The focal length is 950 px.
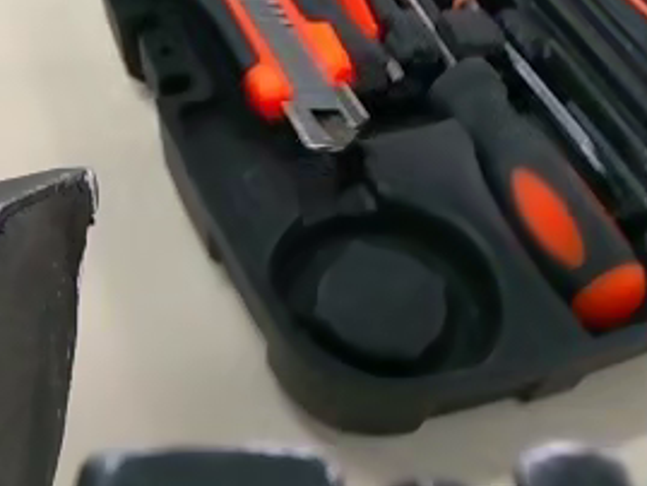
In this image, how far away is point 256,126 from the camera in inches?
10.29

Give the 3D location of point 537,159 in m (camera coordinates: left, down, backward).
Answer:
(-0.060, -0.024, -0.264)

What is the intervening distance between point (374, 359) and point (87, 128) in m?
0.11

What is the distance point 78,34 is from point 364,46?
0.09 metres

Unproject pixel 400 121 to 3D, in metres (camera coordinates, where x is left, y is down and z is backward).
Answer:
(-0.024, -0.037, -0.288)

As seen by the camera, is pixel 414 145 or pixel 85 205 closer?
pixel 85 205

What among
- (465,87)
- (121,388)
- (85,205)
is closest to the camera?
(85,205)

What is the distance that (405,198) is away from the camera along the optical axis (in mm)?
253

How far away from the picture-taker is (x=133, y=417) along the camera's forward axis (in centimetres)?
22.3

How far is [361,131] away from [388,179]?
33 millimetres

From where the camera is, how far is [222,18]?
27.1 centimetres

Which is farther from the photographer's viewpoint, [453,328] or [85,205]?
[453,328]

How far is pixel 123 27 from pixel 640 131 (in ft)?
0.51

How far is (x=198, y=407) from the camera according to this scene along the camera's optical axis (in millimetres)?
227

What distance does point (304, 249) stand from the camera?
0.796 feet

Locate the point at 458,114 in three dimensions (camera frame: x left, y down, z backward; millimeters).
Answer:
(-40, -38, -277)

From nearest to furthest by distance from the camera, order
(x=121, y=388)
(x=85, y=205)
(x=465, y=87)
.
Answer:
1. (x=85, y=205)
2. (x=121, y=388)
3. (x=465, y=87)

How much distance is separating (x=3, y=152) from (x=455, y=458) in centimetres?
14.9

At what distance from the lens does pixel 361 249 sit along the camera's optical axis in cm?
24.6

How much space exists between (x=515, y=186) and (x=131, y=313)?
108mm

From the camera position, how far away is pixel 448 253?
0.810ft

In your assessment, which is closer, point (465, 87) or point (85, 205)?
point (85, 205)

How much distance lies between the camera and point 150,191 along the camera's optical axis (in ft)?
0.88
